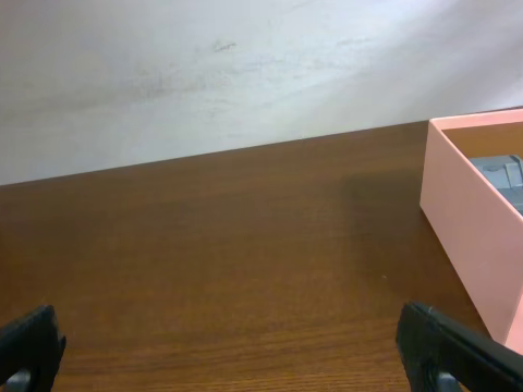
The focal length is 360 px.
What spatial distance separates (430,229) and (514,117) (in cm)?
13.1

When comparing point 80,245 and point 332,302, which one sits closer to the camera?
point 332,302

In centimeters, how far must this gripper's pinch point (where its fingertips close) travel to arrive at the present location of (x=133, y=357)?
23.4

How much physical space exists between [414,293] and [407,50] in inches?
15.89

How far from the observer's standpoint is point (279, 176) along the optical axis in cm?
51.8

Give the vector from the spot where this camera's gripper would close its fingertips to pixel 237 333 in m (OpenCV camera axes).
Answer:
(-0.011, 0.081, 0.199)

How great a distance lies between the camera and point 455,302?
0.30 meters

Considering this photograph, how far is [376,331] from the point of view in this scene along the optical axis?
0.28 metres

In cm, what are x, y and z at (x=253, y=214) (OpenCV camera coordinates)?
(-1.1, 2.2, 44.4)

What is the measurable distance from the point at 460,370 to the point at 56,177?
69.3 cm

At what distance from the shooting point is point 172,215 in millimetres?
463

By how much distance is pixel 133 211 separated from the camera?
1.599 feet

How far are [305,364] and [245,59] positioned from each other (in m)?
0.45

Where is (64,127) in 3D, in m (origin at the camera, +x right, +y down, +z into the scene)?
(-0.343, -0.121, 0.589)

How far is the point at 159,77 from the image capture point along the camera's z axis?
21.95 inches

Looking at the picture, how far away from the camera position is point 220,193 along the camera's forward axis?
494 mm

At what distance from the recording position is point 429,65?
570 mm

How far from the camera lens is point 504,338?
25.2 cm

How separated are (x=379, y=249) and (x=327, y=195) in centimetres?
11.7

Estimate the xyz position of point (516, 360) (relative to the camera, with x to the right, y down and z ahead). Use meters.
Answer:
(0.045, 0.029, 0.066)

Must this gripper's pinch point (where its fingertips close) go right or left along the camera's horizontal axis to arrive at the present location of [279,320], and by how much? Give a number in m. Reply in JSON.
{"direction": "right", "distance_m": 0.023}

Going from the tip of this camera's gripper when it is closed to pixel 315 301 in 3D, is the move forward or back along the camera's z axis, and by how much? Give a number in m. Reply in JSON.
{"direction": "forward", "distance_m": 0.220}

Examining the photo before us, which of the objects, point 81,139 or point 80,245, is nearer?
point 80,245

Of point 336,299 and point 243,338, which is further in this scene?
point 336,299

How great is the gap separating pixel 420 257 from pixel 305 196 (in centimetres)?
16.1

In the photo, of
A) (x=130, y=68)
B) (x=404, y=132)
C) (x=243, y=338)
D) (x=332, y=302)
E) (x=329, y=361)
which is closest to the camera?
(x=329, y=361)

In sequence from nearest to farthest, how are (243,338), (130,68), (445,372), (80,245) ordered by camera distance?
(445,372) → (243,338) → (80,245) → (130,68)
